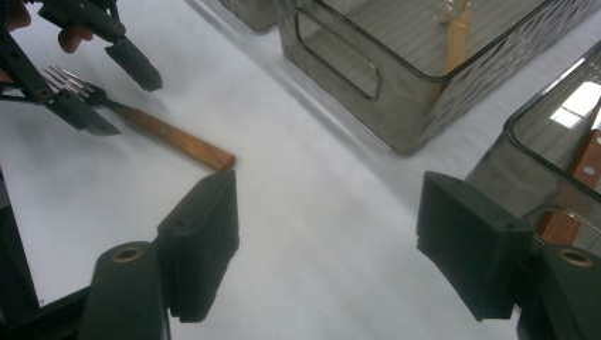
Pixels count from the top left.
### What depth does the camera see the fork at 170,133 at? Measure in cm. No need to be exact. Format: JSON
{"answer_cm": 23}

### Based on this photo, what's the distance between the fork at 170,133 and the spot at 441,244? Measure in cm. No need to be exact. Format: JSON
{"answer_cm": 21}

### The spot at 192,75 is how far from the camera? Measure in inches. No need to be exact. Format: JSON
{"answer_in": 11}

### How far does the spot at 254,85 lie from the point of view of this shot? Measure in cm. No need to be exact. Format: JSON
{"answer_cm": 26}

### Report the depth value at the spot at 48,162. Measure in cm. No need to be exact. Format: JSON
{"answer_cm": 24}

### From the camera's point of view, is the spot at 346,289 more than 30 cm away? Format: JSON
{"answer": false}

